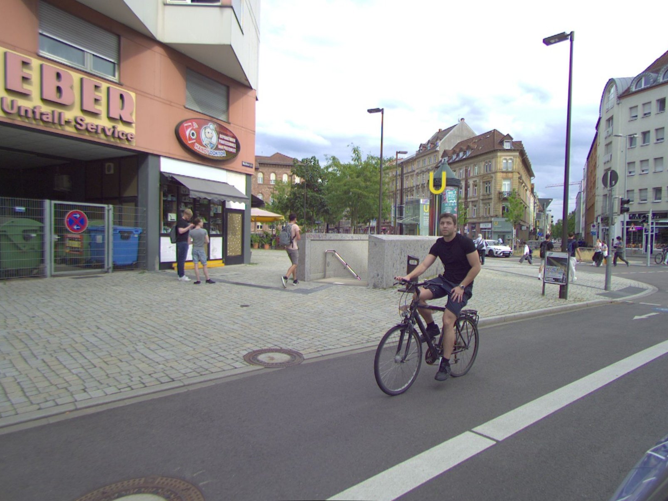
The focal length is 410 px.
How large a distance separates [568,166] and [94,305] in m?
11.9

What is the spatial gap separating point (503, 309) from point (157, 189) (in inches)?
414

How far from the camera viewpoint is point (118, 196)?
1346cm

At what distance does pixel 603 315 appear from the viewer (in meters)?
9.27

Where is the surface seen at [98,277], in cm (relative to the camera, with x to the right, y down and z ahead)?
(-590, 66, 1032)

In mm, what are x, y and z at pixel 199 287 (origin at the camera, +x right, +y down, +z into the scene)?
(-3208, 849, 9858)

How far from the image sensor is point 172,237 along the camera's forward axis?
11.1 m

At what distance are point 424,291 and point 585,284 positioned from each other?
1236 centimetres

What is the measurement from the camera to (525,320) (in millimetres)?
8511

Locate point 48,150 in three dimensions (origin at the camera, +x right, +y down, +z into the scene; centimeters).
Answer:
(-927, -311, 1327)

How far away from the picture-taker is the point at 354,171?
28.1m

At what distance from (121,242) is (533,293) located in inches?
472

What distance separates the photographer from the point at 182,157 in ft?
45.3

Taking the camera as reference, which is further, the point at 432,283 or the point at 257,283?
the point at 257,283

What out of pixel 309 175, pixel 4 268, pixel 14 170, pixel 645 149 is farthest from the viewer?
pixel 645 149

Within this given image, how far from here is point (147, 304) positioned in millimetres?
7769

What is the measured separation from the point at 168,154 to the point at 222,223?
317cm

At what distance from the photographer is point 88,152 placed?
13.4 meters

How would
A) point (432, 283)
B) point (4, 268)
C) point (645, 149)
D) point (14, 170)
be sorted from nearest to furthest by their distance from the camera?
point (432, 283)
point (4, 268)
point (14, 170)
point (645, 149)

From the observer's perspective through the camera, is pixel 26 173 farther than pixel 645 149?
No

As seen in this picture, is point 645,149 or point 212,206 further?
point 645,149

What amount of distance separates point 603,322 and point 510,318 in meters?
1.70

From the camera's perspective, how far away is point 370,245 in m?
11.0
